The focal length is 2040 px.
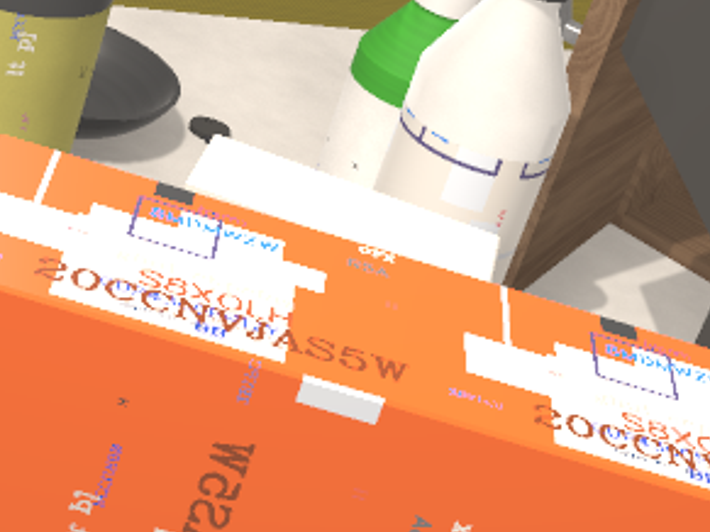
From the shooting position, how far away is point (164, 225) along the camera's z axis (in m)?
0.410

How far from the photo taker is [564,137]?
0.892m

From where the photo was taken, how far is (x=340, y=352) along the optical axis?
388 mm

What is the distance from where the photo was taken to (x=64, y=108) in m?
0.702

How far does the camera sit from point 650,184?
3.481 feet

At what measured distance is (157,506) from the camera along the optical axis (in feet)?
1.280

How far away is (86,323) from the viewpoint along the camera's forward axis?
1.222ft

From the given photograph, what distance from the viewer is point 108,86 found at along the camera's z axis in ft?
3.254
